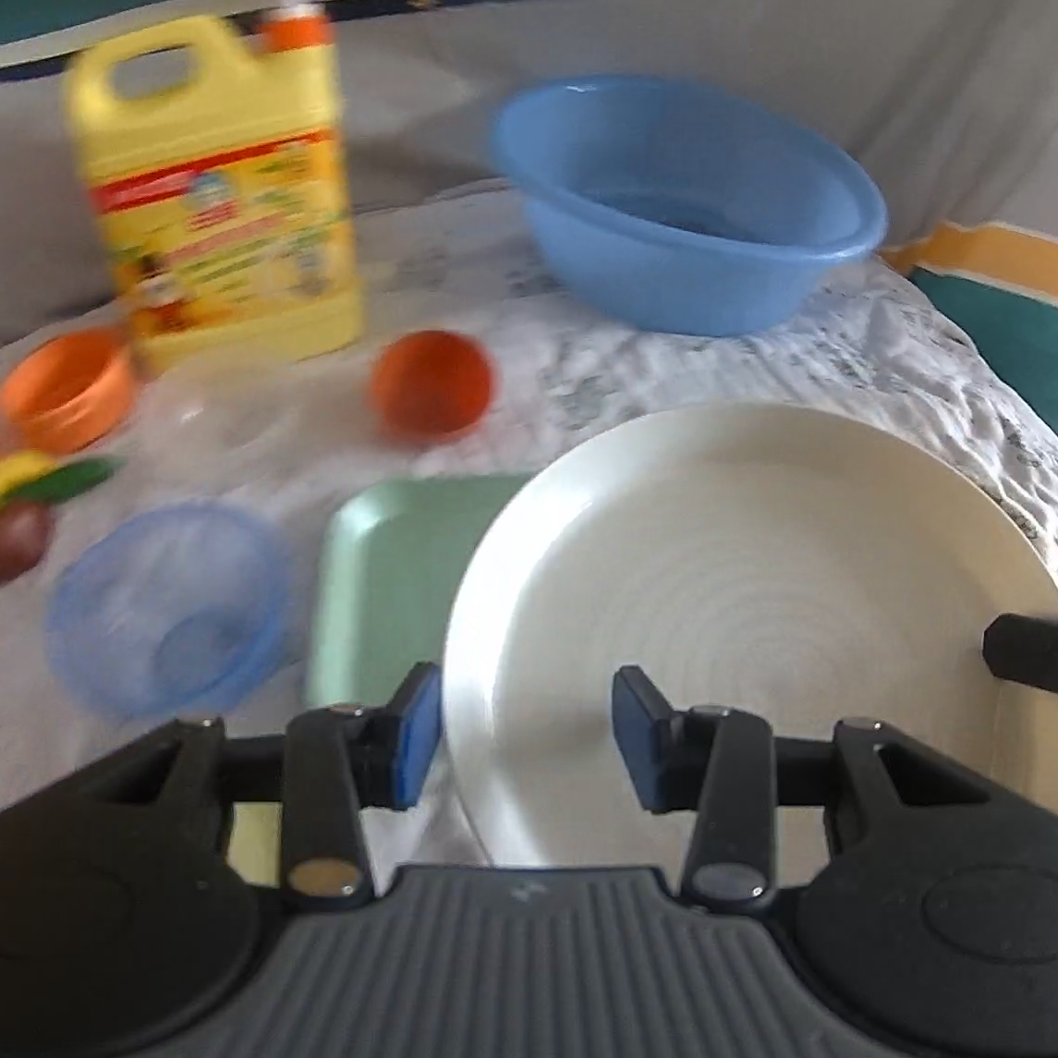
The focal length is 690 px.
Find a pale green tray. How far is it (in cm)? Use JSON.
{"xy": [390, 587], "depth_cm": 30.6}
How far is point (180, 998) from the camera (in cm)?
4.0
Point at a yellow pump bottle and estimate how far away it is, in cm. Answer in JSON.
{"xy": [214, 199], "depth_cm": 32.2}
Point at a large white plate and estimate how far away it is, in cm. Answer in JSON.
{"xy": [760, 605], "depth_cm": 18.5}
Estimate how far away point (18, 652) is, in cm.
27.2
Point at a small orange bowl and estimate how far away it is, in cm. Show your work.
Pixel: (431, 383)
Edges: (369, 389), (496, 389)
Span in pixels = 496 - 369 = 127 px
True span ≈ 6.6 cm
Distance = focal length * true span / span in pixels = 690 * 6.6 / 127 = 35.9 cm
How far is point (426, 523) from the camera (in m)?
0.330
